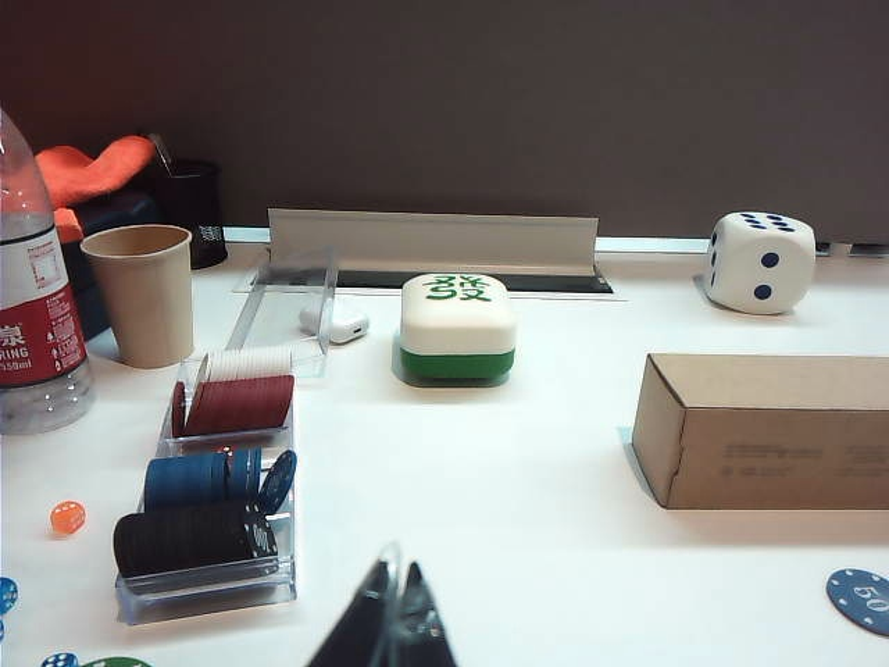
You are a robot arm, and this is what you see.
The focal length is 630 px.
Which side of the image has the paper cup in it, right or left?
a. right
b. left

b

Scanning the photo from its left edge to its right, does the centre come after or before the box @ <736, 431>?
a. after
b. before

b

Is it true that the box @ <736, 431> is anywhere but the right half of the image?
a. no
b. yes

a

